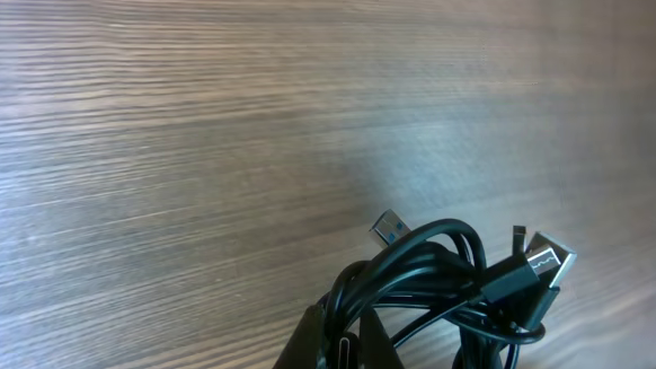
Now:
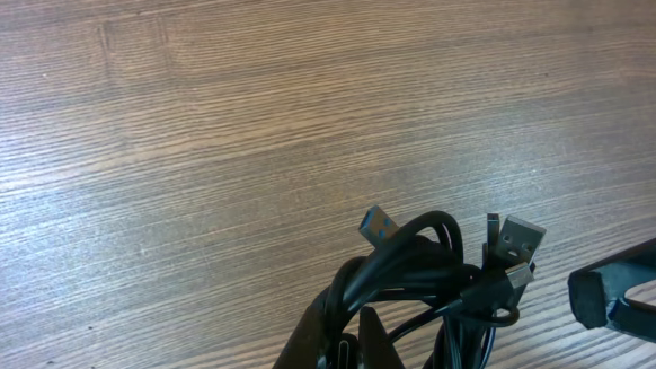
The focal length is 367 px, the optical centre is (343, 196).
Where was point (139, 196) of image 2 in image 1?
[27, 165]
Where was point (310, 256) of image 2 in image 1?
[255, 249]
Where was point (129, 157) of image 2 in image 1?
[11, 108]
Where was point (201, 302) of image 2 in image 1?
[115, 303]
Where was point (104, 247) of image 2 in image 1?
out of view
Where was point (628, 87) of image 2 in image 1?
[574, 94]
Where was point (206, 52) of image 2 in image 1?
out of view
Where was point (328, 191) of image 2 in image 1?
[281, 175]
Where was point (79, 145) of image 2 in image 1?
out of view
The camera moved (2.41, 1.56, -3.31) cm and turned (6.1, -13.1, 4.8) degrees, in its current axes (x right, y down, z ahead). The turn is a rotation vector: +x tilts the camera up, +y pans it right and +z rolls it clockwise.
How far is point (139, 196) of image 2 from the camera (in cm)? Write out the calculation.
Same point in image 1: (27, 165)
Lens distortion: small
With the camera's turn undone = (27, 165) rotated by (-6.1, 13.1, -4.8) degrees = (151, 225)
Disparity in y = 225 - 196 = 29 px
Pixels from centre = 225 - 196 = 29 px
Depth = (focal length * move down - pixels from centre * move ahead) / disparity = (367 * 1.56 - 29 * (-3.31)) / 29 = (572.52 - (-95.99)) / 29 = 668.51 / 29 = 23.1 cm
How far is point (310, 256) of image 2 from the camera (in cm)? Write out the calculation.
Same point in image 1: (255, 249)
Lens distortion: small
With the camera's turn undone = (255, 249) rotated by (-6.1, 13.1, -4.8) degrees = (346, 292)
Disparity in x = 346 - 310 = 36 px
Pixels from centre = 346 - 343 = 3 px
Depth = (focal length * move right - pixels from centre * move ahead) / disparity = (367 * 2.41 - 3 * (-3.31)) / 36 = (884.47 - (-9.93)) / 36 = 894.4 / 36 = 24.8 cm
